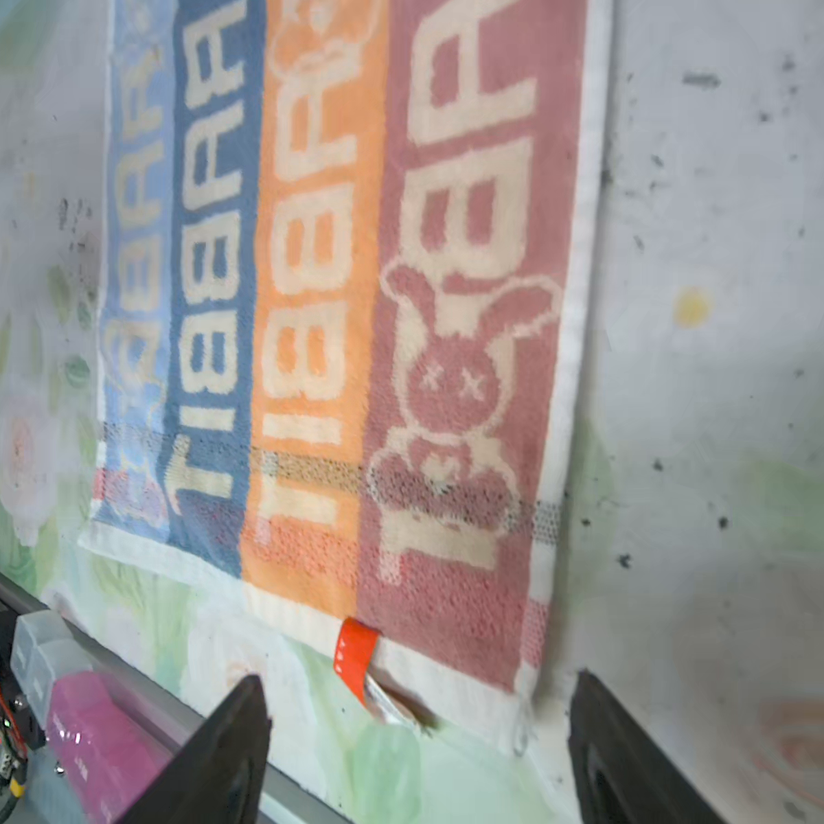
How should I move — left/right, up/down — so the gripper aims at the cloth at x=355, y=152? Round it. Left by 1in, up by 4in.
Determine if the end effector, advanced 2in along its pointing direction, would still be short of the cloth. Yes.
